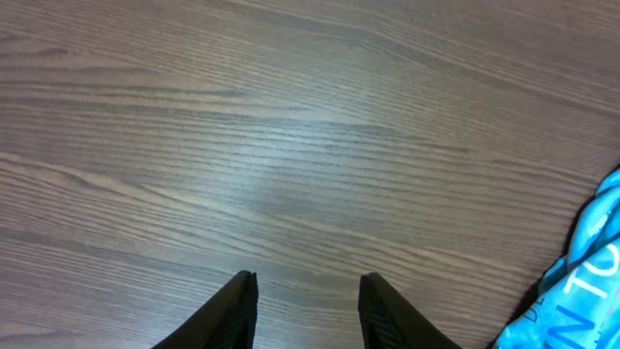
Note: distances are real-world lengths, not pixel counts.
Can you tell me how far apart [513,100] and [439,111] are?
0.093 meters

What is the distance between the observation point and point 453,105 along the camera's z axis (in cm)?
35.9

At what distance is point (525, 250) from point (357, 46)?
30.6 centimetres

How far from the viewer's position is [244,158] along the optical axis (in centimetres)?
33.8

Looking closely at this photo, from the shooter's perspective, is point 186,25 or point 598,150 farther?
point 598,150

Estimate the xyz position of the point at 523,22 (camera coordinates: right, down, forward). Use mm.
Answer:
(255, -178, 367)

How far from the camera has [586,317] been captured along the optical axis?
31.6 cm

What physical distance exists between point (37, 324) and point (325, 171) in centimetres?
33.6

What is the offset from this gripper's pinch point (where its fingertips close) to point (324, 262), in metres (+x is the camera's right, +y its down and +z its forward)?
(0.019, 0.062, 0.249)

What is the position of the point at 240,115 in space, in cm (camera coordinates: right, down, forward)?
(-7.1, -6.2, 33.8)

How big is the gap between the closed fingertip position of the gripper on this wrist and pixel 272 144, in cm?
25.7

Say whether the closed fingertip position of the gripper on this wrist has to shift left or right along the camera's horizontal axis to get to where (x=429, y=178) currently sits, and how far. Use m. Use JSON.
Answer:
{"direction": "right", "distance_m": 0.139}

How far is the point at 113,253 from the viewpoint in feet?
1.067

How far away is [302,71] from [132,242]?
257 mm

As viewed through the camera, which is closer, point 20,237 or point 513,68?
point 20,237

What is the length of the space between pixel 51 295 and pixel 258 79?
1.015 ft

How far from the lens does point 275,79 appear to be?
1.122 ft

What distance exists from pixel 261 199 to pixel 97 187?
17.0 cm

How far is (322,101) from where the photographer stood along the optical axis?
346 mm

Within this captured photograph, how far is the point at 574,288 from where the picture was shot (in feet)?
1.079

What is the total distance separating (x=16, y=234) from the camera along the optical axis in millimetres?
318

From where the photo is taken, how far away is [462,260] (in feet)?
1.171

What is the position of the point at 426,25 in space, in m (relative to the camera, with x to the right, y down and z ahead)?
(0.137, -0.169, 0.357)

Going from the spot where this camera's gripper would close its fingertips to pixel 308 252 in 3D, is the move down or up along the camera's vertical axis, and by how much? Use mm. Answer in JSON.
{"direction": "down", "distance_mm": 51}

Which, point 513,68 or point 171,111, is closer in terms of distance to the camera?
point 171,111
